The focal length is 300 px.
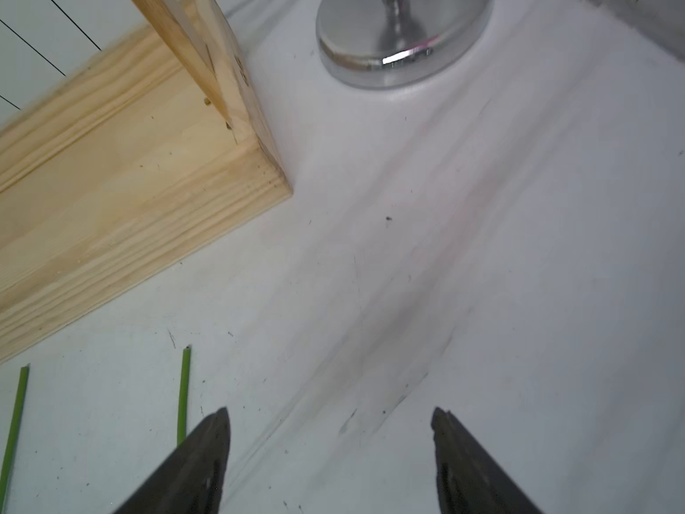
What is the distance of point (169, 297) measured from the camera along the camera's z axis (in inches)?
9.32

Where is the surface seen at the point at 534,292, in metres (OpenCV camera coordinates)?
(0.106, 0.018, 0.170)

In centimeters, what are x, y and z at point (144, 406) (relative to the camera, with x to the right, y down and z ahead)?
(-14.5, 10.2, 20.9)

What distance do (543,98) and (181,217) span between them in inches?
10.42

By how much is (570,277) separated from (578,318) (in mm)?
20

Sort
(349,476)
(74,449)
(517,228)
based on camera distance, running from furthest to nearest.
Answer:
(74,449) → (517,228) → (349,476)

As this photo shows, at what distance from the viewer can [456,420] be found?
0.285 feet

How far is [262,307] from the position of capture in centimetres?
21.1

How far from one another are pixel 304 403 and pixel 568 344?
0.485 feet

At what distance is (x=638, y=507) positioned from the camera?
0.433 ft

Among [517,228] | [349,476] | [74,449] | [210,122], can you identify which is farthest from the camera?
[210,122]

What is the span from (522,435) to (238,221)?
8.78 inches

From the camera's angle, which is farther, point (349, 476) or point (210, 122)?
point (210, 122)

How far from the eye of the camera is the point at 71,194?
31.4 cm

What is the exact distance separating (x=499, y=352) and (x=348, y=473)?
0.340 ft

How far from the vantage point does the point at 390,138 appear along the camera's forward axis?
0.231 metres

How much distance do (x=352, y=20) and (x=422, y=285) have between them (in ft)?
0.723

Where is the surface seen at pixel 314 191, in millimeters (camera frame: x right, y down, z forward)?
(-22, -48, 232)

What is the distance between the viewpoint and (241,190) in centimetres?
21.3

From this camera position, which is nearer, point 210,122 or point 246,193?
point 246,193

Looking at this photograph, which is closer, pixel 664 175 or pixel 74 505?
pixel 664 175

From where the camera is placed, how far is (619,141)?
0.187 meters

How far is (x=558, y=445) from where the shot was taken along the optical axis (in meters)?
0.145
